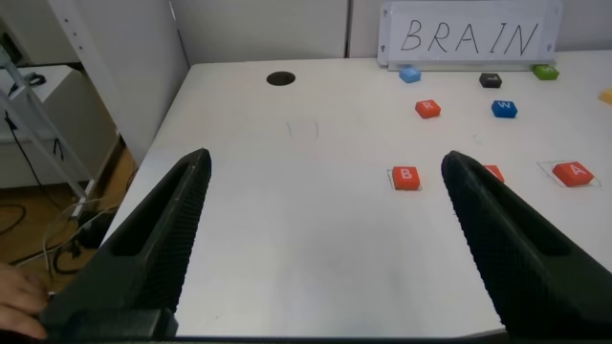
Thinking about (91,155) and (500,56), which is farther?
(91,155)

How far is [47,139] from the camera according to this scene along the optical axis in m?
1.155

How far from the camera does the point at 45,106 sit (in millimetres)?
1089

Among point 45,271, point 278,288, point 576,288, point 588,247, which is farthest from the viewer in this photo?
point 45,271

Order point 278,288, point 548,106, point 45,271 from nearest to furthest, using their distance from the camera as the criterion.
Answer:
point 278,288, point 548,106, point 45,271

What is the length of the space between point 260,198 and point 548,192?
14.79 inches

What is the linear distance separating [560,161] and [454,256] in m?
0.253

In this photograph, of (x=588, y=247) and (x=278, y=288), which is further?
(x=588, y=247)

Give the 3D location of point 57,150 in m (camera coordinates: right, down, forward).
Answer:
(-0.949, -0.081, 1.196)

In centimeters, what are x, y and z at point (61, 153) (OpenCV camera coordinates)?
(-94.6, -7.0, 121.1)

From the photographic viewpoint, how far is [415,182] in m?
0.399

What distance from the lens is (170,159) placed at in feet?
1.527

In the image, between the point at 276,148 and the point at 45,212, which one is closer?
the point at 276,148

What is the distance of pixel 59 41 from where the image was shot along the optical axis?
85.22 inches

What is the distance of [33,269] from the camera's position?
3.724 feet

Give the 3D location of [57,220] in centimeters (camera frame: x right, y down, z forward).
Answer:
(-102.1, 20.7, 128.6)

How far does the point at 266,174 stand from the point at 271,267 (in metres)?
0.143

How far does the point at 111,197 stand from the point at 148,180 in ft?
3.711

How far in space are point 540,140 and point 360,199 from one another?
1.029ft

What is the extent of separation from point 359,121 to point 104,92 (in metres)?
0.375

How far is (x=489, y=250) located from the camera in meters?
0.090

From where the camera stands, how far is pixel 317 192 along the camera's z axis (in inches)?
16.09

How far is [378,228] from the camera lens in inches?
14.42
